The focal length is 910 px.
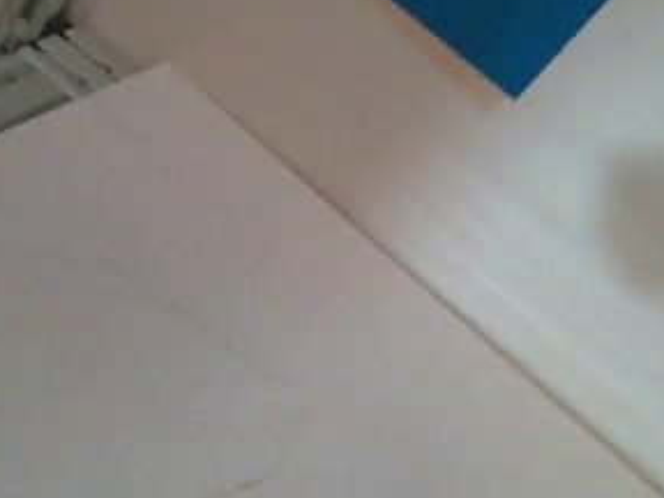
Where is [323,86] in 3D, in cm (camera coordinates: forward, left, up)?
(55.3, 0.6, 10.0)

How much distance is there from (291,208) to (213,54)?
0.113 metres

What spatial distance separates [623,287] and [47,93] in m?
0.357

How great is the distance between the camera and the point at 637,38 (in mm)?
484

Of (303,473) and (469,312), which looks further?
(469,312)

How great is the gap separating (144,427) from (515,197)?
0.887 feet

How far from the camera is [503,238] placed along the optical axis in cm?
55.8

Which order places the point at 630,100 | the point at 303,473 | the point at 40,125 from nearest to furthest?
the point at 303,473
the point at 40,125
the point at 630,100

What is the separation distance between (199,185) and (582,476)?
0.274m

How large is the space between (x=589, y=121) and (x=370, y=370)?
0.182 meters

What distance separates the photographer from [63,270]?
407 mm

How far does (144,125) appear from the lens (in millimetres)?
520

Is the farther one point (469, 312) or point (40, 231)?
point (469, 312)

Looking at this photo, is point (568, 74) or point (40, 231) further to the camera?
point (568, 74)

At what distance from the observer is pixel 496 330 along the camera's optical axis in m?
0.585

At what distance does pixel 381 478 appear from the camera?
1.452ft

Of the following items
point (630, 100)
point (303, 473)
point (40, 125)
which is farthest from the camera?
point (630, 100)

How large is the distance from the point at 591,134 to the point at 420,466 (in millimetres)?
204

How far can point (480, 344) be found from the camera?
1.883 feet

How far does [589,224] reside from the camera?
536 millimetres

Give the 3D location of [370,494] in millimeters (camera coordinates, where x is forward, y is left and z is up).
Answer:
(429, -16, -112)

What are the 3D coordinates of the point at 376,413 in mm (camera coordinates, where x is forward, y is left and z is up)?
(472, -22, -83)

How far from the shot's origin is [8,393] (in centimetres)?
34.7
